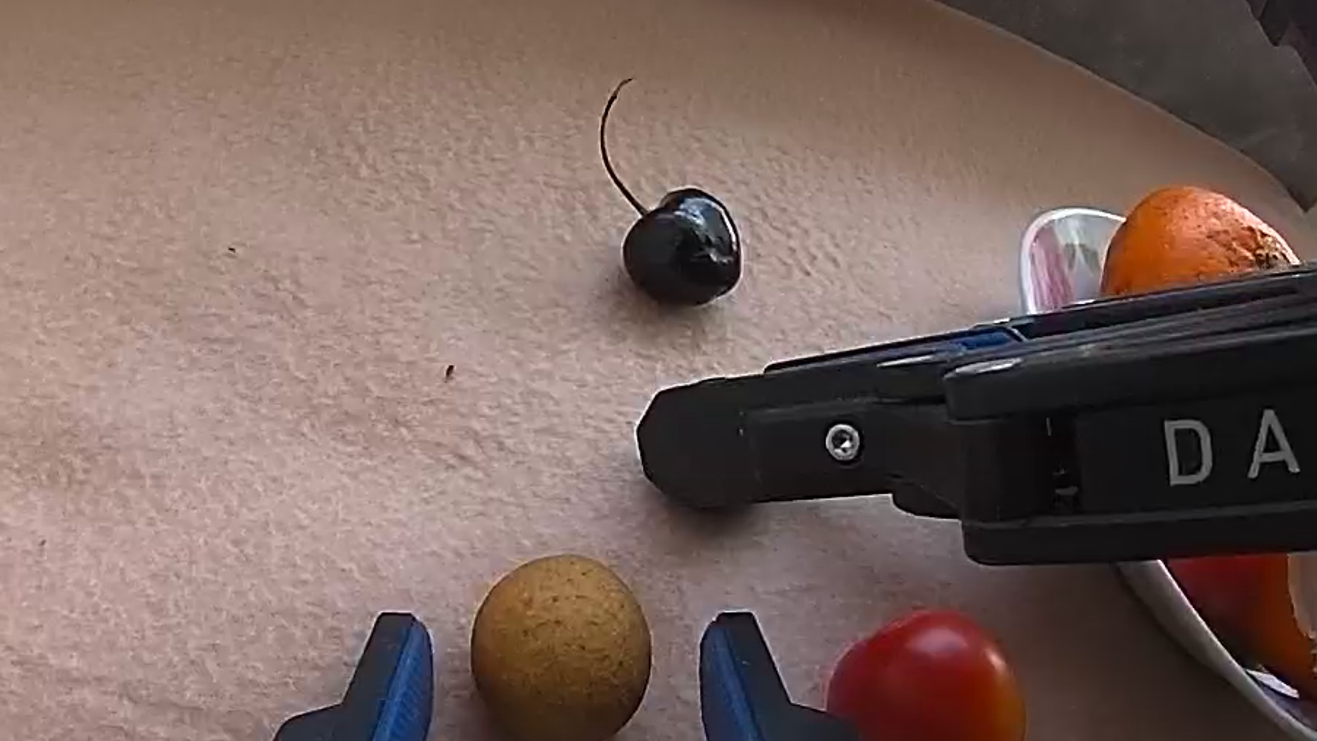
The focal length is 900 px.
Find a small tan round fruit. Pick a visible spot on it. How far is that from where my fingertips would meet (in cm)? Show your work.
Where the fingertips would meet: pixel (567, 642), depth: about 13.1 cm
Small tan round fruit: pixel (556, 633), depth: about 11.5 cm
Ahead = object depth - fingertip depth = 11.5 - 13.1 = -1.6 cm
Right of the fingertips: about -0.1 cm
Down from the fingertips: about -0.5 cm
Straight-line distance = sqrt(ahead^2 + right^2 + down^2) = sqrt((-1.6)^2 + (-0.1)^2 + (-0.5)^2) = 1.7 cm
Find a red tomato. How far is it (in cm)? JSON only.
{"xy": [930, 692], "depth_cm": 11.9}
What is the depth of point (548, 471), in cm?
15.6
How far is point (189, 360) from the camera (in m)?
0.147
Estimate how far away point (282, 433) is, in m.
0.144
